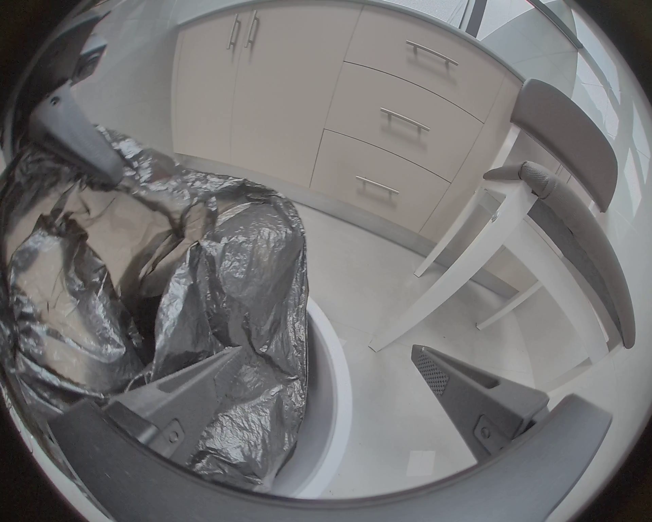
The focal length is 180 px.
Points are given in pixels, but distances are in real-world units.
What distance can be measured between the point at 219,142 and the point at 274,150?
271mm

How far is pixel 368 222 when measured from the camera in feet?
2.329

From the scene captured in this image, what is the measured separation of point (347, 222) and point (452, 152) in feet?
1.571

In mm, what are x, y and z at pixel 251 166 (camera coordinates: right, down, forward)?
(-302, -383, 627)

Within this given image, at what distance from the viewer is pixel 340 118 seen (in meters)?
0.449

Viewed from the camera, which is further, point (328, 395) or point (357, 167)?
point (357, 167)

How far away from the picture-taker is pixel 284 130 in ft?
1.673

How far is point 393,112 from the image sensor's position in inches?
15.05

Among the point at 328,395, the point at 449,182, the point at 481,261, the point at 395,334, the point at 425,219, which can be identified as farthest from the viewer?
the point at 425,219

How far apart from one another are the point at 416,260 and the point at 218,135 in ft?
3.252

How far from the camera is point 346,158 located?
528 millimetres

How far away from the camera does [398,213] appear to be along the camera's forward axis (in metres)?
0.604

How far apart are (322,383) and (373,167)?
1.934 ft

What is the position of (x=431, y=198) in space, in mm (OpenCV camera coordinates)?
(361, -214, 529)

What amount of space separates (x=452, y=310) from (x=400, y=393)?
39.1cm

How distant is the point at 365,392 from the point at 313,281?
1.009 ft

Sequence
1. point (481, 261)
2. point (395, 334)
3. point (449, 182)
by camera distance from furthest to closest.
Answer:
point (449, 182) → point (395, 334) → point (481, 261)

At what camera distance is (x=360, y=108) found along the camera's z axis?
41.5 cm

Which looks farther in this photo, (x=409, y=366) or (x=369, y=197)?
(x=369, y=197)

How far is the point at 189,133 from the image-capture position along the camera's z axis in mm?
565

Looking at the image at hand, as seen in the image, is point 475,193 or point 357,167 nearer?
point 475,193

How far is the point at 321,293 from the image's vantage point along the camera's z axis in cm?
46.5

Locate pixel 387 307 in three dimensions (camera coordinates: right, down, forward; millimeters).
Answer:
(180, 134, 490)
